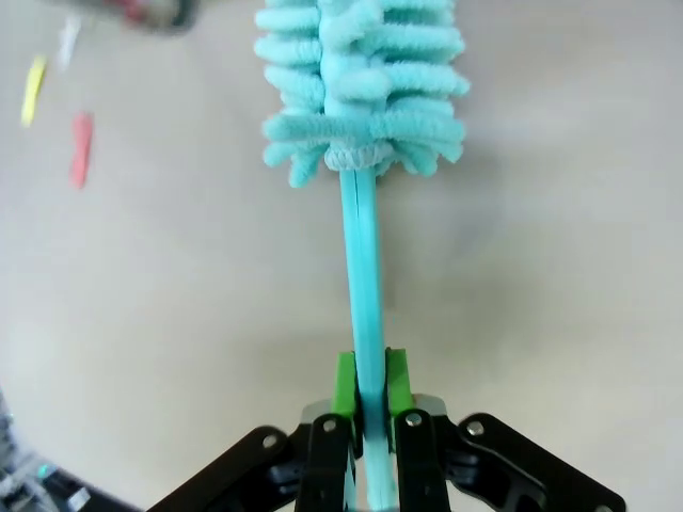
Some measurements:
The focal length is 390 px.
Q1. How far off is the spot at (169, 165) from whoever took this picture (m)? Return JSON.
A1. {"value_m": 0.195}

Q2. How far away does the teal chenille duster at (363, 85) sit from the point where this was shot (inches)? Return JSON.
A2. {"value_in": 4.5}

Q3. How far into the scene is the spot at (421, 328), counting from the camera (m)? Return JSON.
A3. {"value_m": 0.184}

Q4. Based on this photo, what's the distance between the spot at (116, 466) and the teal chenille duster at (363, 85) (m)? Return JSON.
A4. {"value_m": 0.370}

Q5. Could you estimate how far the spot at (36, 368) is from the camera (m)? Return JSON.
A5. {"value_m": 0.282}

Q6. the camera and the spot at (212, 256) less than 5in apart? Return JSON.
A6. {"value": false}

